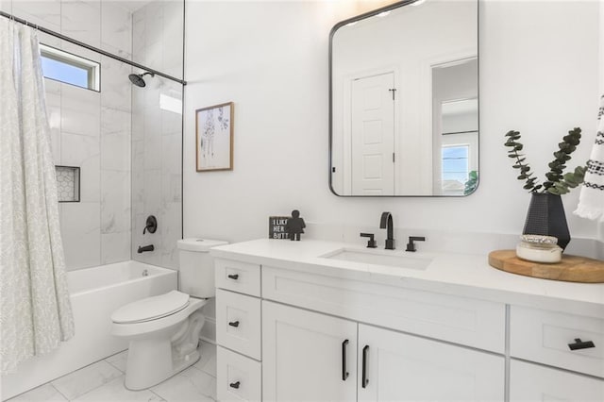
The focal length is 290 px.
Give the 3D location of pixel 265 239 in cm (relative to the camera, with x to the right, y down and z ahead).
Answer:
(-22, 23, 179)

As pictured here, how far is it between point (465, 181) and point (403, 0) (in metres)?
0.93

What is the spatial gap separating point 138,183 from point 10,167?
4.08 ft

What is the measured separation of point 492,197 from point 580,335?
0.66 meters

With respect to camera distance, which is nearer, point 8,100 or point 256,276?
point 256,276

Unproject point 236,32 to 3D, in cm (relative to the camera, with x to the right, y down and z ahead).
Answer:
(-46, -118, 207)

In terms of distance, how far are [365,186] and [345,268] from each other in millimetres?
632

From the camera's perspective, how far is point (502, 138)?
127 cm

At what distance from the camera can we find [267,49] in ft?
6.31

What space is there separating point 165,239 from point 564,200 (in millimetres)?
2614

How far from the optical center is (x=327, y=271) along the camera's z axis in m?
1.09

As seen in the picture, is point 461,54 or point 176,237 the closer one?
point 461,54

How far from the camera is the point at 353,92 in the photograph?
5.26 ft

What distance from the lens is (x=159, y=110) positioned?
2570 mm

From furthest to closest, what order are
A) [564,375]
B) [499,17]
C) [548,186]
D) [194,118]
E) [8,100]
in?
[194,118]
[8,100]
[499,17]
[548,186]
[564,375]

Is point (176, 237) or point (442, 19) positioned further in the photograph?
point (176, 237)

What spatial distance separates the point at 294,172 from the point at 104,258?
2.05 m

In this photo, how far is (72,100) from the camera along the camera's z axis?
246 centimetres

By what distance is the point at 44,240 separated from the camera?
163cm

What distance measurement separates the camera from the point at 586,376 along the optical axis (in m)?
0.75

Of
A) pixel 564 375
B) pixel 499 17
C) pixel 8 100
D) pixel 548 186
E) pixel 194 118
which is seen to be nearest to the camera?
pixel 564 375

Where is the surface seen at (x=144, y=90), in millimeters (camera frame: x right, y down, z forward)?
(-1447, -1021, 2713)

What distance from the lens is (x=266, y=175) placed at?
6.36 ft
